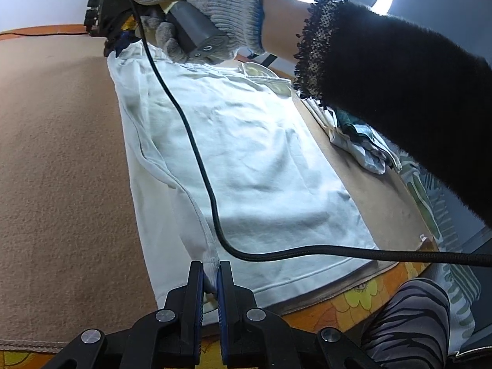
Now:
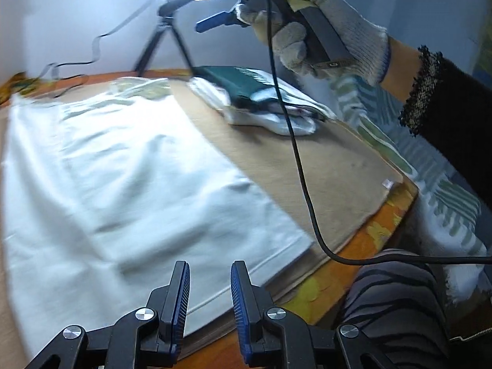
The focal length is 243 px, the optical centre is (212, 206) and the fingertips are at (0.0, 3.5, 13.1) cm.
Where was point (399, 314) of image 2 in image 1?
[425, 319]
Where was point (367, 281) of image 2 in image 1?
[408, 292]
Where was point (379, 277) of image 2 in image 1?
[417, 291]
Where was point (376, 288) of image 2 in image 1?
[414, 297]
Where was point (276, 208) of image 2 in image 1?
[362, 221]
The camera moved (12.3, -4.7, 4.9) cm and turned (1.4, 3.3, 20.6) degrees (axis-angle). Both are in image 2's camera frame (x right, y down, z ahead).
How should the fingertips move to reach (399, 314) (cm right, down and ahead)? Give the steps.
Same point in image 1: (425, 319)
Lens distortion: too large to triangulate
Estimated depth ≈ 14.5 cm
Right of the camera ≈ 15.9 cm
Down from the camera ≈ 9.2 cm
From the fingertips = (right, down, depth) - fingertips = (15.9, 9.2, 14.5) - (0.0, 3.5, 13.1) = (15.9, 5.7, 1.4) cm
Between the fingers? no
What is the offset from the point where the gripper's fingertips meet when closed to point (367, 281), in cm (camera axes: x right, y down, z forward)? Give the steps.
Same point in image 1: (408, 292)
Lens distortion: too large to triangulate
Estimated depth ≈ 19.5 cm
Right of the camera ≈ 15.2 cm
Down from the camera ≈ 7.4 cm
From the fingertips = (right, down, depth) - fingertips = (15.2, 7.4, 19.5) - (0.0, 3.5, 13.1) = (15.2, 3.9, 6.4) cm
Between the fingers? no
